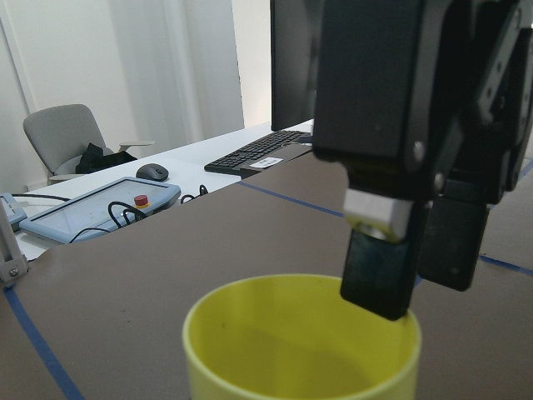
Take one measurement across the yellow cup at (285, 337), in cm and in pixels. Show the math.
Real span ~ 7.2 cm
Edge pixels: (182, 337), (420, 337)
Span in the image = 420 - 182 = 238 px
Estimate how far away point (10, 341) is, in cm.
38.1
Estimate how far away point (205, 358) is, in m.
0.13
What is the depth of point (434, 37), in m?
0.10
